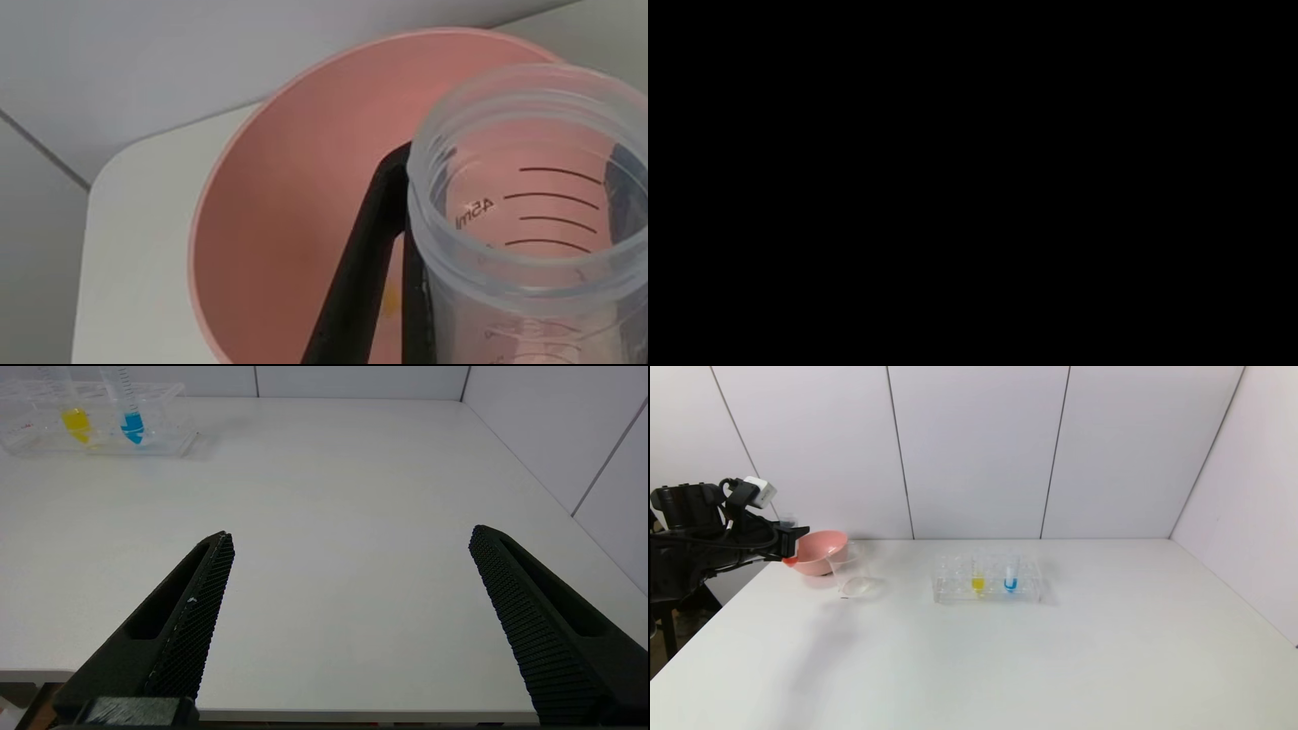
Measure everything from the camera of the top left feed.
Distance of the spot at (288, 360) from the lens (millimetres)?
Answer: Depth: 278 mm.
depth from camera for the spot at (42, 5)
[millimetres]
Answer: 347 mm, roughly.
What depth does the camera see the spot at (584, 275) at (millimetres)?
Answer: About 83 mm from the camera.
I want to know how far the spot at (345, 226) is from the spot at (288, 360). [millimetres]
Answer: Best guess: 64 mm.
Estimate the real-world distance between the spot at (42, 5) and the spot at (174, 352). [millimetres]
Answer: Roughly 158 mm.
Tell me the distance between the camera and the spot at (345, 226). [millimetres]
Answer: It's about 318 mm away.
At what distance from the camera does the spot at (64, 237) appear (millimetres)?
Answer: Its depth is about 482 mm.
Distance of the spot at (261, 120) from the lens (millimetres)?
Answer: Depth: 295 mm.
